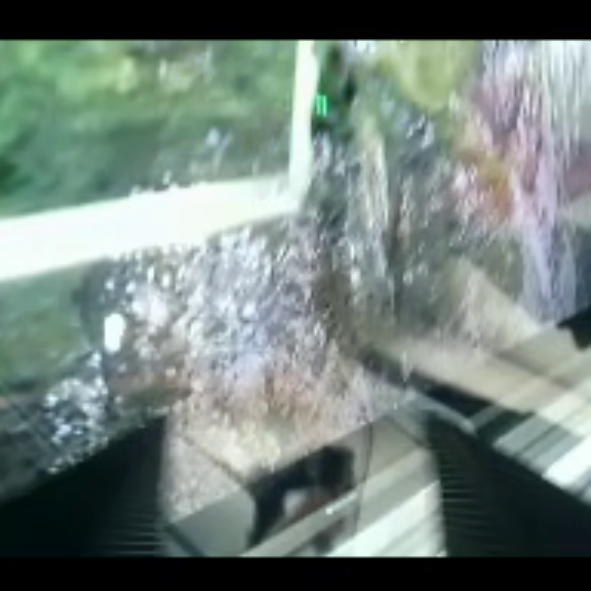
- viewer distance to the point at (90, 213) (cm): 20.6
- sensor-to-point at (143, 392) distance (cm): 24.6
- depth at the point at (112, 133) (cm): 20.1
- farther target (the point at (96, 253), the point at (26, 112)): point at (96, 253)
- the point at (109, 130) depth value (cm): 20.0
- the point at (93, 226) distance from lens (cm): 20.8
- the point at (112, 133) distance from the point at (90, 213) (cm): 2.3
